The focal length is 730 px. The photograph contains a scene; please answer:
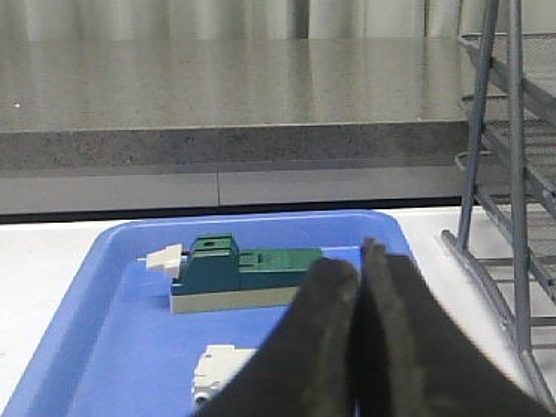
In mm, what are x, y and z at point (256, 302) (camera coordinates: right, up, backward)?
(-16, -72, -580)

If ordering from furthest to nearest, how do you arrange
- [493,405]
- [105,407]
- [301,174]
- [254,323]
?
[301,174] > [254,323] > [105,407] > [493,405]

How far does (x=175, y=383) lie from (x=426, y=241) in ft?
0.956

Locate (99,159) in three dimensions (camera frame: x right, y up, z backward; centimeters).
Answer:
(-17.6, 5.0, -75.2)

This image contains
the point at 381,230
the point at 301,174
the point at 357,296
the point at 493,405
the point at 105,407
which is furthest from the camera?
the point at 301,174

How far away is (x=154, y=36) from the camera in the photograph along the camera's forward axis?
145.5 centimetres

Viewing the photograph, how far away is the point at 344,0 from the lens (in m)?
1.438

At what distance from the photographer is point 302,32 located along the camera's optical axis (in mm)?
1484

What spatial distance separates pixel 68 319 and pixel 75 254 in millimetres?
175

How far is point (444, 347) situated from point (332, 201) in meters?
0.695

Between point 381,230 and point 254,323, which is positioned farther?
point 381,230

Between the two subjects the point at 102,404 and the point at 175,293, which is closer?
the point at 102,404

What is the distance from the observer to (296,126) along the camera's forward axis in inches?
29.17

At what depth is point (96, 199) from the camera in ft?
2.542

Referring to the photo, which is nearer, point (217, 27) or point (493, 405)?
point (493, 405)

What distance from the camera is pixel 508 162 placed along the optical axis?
1.731 feet

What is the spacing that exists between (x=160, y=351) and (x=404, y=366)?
467 mm

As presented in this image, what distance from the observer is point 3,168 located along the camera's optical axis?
2.486 feet

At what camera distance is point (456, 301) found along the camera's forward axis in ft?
1.913

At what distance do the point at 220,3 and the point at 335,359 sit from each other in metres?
1.419

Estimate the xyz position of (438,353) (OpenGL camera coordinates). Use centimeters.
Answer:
(1.8, -1.6, -8.4)

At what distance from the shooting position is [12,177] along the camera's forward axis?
763mm

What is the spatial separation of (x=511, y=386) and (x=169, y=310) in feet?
1.715
